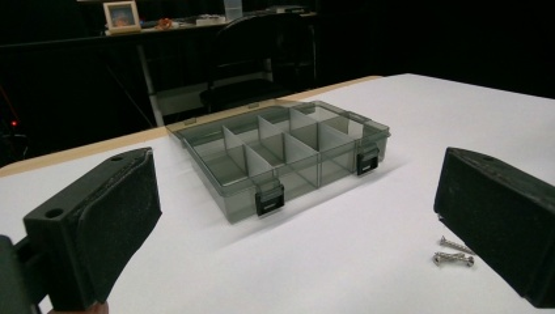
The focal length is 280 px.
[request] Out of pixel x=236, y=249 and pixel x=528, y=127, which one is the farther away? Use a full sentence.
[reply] Between pixel x=236, y=249 and pixel x=528, y=127, the more distant from the lens is pixel x=528, y=127.
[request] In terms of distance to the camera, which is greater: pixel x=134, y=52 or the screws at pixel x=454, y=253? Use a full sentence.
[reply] Seen from the camera, of pixel x=134, y=52 and the screws at pixel x=454, y=253 the further one is pixel x=134, y=52.
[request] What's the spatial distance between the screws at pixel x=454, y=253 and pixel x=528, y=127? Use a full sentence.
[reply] The direct distance between the screws at pixel x=454, y=253 and pixel x=528, y=127 works out to 0.299 m.
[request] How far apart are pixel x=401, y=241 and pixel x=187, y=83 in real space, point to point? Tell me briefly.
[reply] Pixel x=401, y=241 and pixel x=187, y=83 sit about 1.615 m from each other.
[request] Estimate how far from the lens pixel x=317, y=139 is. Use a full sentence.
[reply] Seen from the camera, pixel x=317, y=139 lies at a depth of 0.342 m.
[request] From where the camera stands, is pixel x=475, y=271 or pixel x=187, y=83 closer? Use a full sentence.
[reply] When pixel x=475, y=271 and pixel x=187, y=83 are compared by distance to the camera, the closer is pixel x=475, y=271.
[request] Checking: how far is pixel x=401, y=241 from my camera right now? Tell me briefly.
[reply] Pixel x=401, y=241 sits 0.218 m from the camera.
